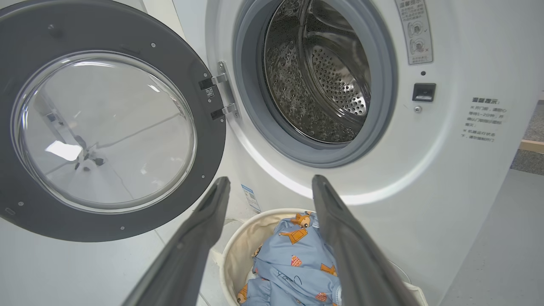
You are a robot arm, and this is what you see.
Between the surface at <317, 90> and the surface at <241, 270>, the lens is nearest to the surface at <241, 270>.
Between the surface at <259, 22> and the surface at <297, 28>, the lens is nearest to the surface at <259, 22>.
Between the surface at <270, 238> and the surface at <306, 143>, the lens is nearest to the surface at <270, 238>.
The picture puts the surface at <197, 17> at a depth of 439 millimetres.
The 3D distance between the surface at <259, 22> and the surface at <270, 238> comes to 426 millimetres.
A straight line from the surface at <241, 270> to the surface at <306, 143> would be 331 millimetres long.
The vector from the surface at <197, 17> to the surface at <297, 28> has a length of 307 millimetres.
